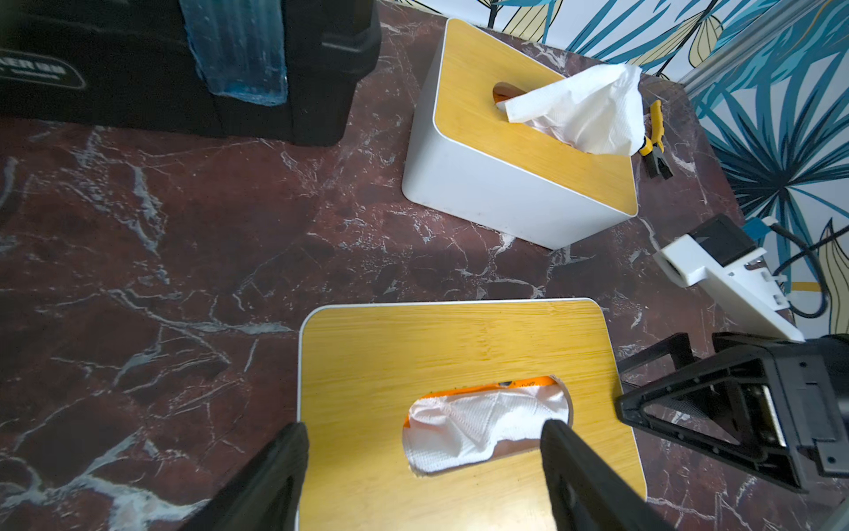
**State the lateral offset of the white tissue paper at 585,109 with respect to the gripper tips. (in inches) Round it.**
5 in right

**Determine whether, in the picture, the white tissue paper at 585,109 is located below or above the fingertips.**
above

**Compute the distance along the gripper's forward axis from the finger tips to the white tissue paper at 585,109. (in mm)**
199 mm

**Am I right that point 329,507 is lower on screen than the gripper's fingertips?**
yes

